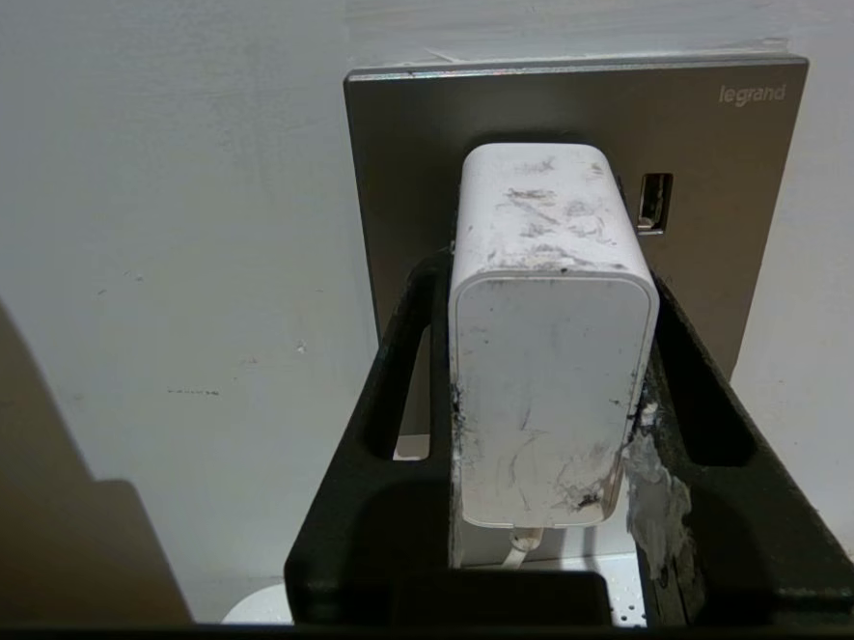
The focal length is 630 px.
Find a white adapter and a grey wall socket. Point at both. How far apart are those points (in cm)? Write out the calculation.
White adapter: pixel (550, 331), depth ≈ 9.3 cm
Grey wall socket: pixel (573, 119), depth ≈ 12.1 cm
Offset in the image plane ≈ 4.0 cm
Depth offset = 12.1 − 9.3 = 2.8 cm
Total distance = √(offset in the image plane² + depth offset²) = √(4.0² + 2.8²) = 4.9 cm
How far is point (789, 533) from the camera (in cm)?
7.0
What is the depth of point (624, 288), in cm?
8.9
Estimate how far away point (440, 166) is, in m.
0.12
